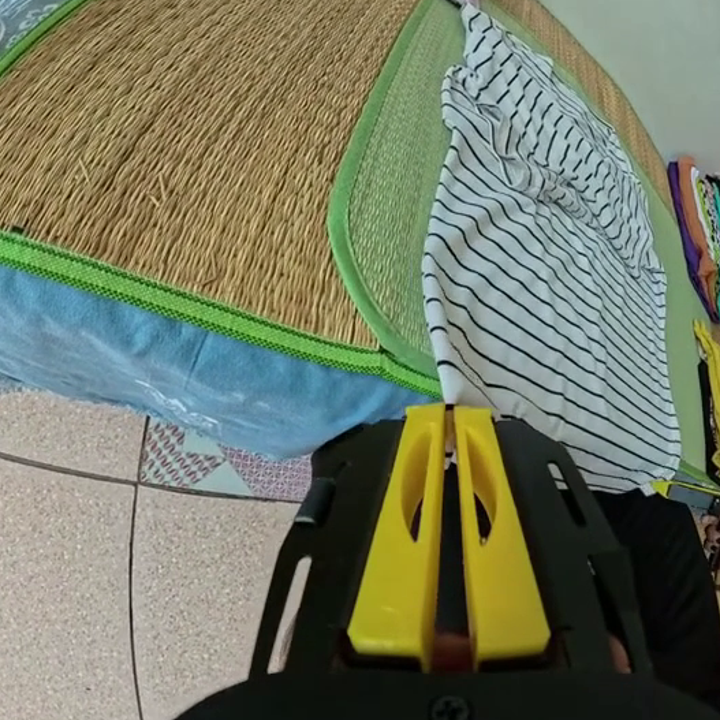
distance camera to the spot at (x=701, y=115)	32.3 in
estimated depth of the spot at (x=511, y=365)	13.5 in
depth of the spot at (x=663, y=409)	22.0 in
the spot at (x=582, y=182) / the spot at (x=701, y=115) distance	38.9 in
depth to the spot at (x=153, y=641)	24.6 in
viewer distance to the spot at (x=288, y=504)	33.5 in
Euclidean distance the spot at (x=153, y=641) to the spot at (x=511, y=365)	34.4 in
